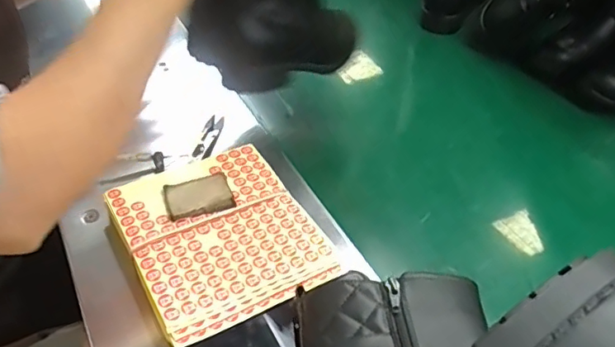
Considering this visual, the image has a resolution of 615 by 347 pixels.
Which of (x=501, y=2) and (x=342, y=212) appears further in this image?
(x=342, y=212)

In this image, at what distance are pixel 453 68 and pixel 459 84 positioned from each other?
0.026 metres

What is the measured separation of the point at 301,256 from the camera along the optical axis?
0.465 meters

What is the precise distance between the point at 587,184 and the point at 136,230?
651 mm

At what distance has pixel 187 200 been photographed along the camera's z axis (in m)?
0.502

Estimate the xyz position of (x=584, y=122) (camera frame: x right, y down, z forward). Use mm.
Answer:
(390, -71, 794)

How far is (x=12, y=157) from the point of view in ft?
1.227

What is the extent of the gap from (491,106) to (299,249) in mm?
476

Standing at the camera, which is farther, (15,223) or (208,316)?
(208,316)

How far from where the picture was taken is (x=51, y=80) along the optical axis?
15.07 inches

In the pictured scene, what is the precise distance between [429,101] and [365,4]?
63.8cm

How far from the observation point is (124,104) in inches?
16.07

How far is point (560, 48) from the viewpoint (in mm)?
785

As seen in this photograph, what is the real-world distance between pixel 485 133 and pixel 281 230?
47.0 centimetres

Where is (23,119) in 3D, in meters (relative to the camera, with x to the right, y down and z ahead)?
(-0.198, -0.038, 0.373)

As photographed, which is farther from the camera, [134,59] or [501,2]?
[501,2]

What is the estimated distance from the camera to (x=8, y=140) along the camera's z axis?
0.370 metres

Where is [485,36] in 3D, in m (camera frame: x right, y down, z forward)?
(0.251, -0.193, 0.792)

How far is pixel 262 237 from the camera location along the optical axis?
1.574 ft

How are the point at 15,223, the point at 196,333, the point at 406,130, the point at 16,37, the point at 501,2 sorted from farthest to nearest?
the point at 406,130
the point at 501,2
the point at 16,37
the point at 196,333
the point at 15,223

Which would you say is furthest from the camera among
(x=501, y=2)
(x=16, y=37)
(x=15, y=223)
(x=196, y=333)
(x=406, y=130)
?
(x=406, y=130)

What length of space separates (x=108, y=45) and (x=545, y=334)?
350 millimetres

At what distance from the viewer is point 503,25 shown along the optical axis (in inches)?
30.32
